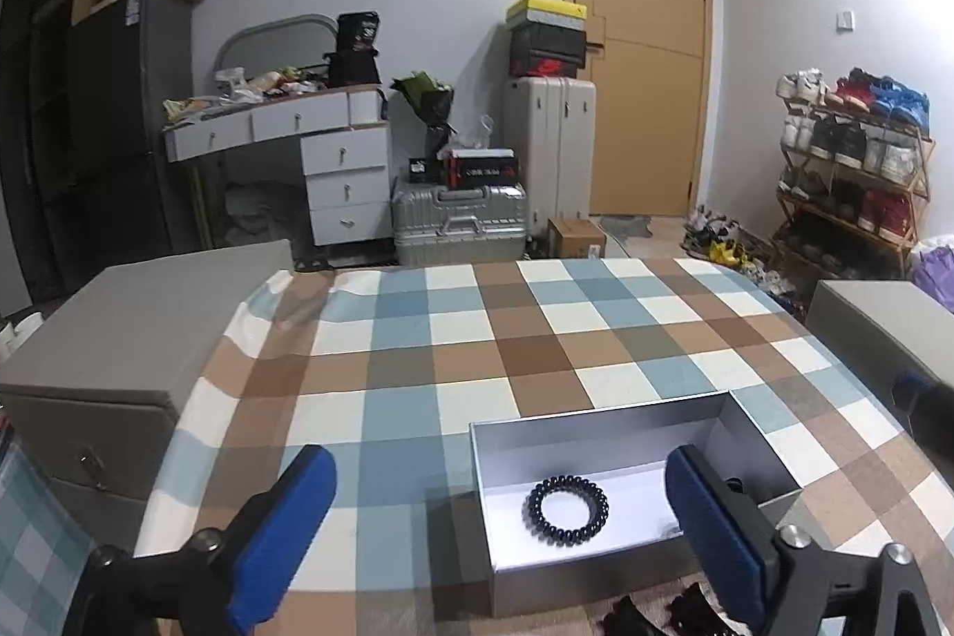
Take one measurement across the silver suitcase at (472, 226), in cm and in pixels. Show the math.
Physical span ≈ 47.2 cm
Edge pixels: (394, 226), (526, 226)
Apparent span = 526 - 394 = 132 px
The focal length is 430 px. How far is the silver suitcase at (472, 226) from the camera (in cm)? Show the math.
Distance = focal length × physical span / apparent span = 430 × 47.2 / 132 = 153.8 cm
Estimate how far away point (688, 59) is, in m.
1.86
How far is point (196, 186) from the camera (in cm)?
146.0
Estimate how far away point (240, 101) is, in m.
1.24
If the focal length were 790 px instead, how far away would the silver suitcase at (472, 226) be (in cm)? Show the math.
Distance = focal length × physical span / apparent span = 790 × 47.2 / 132 = 282.5 cm
